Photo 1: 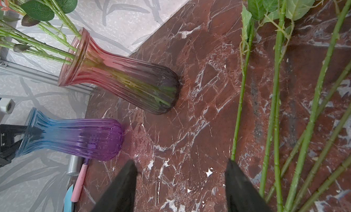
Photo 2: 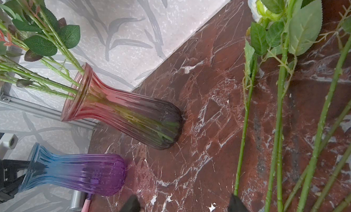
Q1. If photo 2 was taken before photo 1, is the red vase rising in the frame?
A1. Yes.

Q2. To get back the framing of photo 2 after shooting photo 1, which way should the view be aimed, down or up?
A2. Up.

